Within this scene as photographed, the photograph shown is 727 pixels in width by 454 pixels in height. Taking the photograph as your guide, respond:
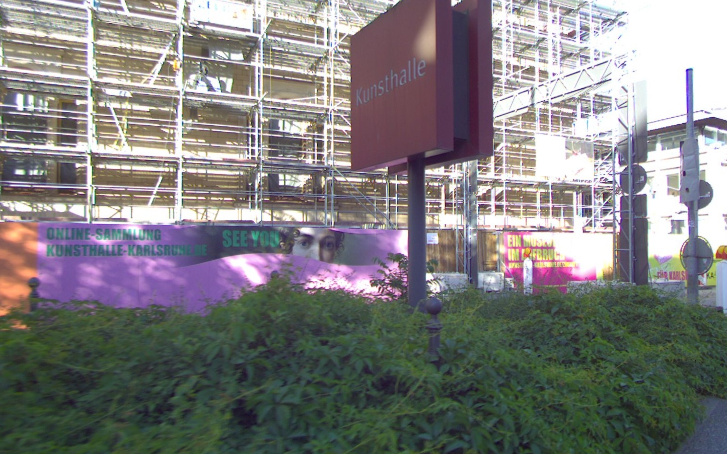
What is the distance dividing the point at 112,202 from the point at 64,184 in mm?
1650

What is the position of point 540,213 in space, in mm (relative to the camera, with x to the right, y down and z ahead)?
(7713, -583, 22012)

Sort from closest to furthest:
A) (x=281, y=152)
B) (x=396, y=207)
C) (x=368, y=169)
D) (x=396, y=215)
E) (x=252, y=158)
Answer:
(x=368, y=169) < (x=252, y=158) < (x=396, y=215) < (x=281, y=152) < (x=396, y=207)

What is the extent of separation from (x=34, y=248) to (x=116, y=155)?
6.27 metres

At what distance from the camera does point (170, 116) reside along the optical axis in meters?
17.5

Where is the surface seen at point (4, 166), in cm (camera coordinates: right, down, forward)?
(-1160, -189, 1584)

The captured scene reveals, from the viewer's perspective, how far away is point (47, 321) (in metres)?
9.49

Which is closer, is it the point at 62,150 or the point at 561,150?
the point at 62,150

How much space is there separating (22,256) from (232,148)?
32.2 feet

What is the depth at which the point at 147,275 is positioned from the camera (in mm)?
10387

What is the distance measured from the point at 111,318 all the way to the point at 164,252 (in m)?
1.63

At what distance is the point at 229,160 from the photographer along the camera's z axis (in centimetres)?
1629

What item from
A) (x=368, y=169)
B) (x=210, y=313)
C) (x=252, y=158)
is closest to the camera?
(x=368, y=169)

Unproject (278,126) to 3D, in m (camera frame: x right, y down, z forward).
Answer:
(-3.34, -3.81, 19.56)

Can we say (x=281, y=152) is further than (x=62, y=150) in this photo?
Yes

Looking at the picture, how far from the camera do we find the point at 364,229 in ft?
67.4

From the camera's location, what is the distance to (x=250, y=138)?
1916 centimetres

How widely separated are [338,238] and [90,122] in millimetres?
8453

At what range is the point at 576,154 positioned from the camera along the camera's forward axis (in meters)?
22.1

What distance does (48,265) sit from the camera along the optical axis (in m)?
9.53

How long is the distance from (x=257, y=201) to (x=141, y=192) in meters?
4.10

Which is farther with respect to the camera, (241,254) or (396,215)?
(396,215)

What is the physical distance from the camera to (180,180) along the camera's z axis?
57.6 feet
